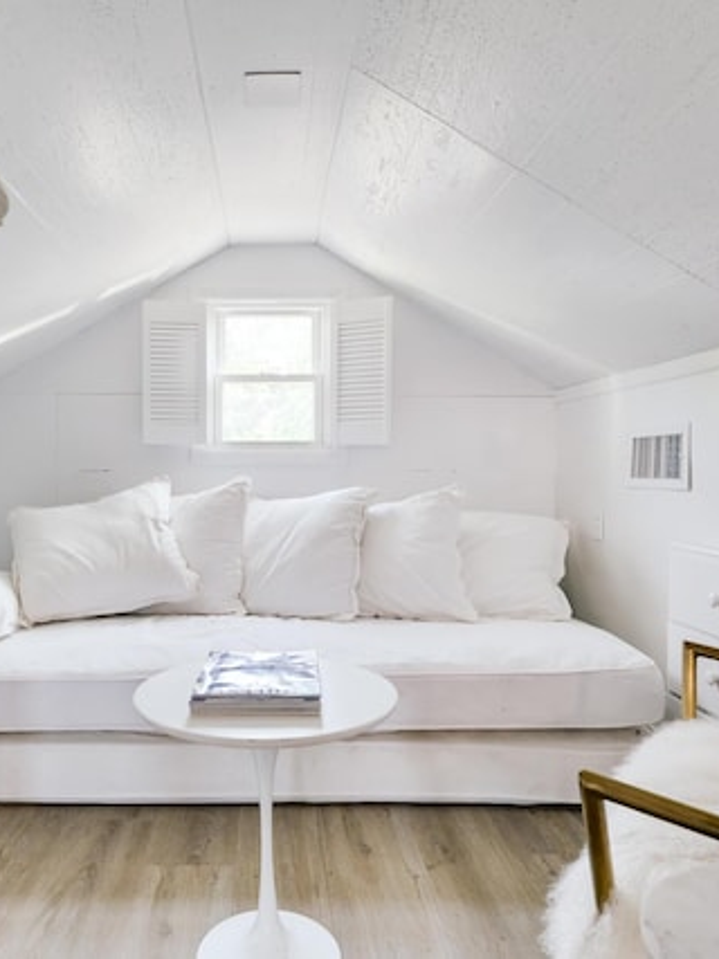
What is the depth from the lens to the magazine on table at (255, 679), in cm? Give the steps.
Edges: (193, 683), (321, 683)
Actual span parallel to the image plane ≈ 30.0 cm
Span in the image = 321 - 193 = 128 px
Focal length ≈ 750 px
Depth = focal length · actual span / span in the image = 750 · 30.0 / 128 = 175.8 cm
